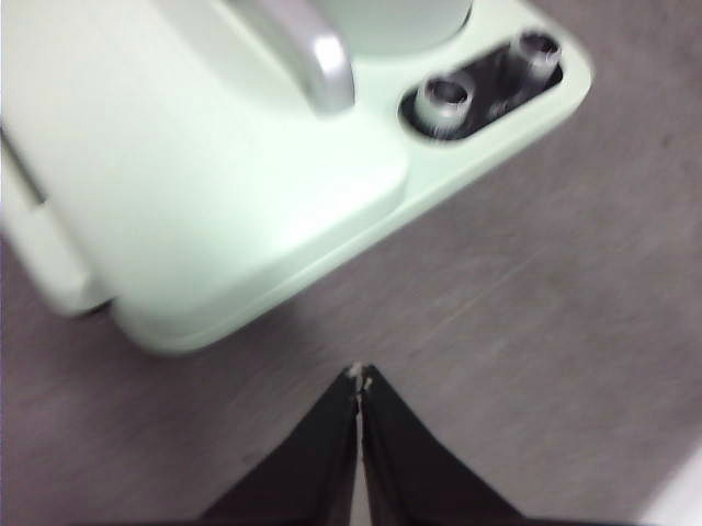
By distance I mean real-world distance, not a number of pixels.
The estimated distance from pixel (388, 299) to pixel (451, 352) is 51 mm.
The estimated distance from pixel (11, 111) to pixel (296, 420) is 220 mm.
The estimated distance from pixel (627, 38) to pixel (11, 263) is 522 mm.
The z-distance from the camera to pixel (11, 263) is 308 mm.
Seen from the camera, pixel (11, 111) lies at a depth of 253 mm.
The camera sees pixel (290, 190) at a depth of 244 mm.
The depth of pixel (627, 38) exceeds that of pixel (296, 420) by 173 mm.
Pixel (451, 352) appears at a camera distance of 307 mm.
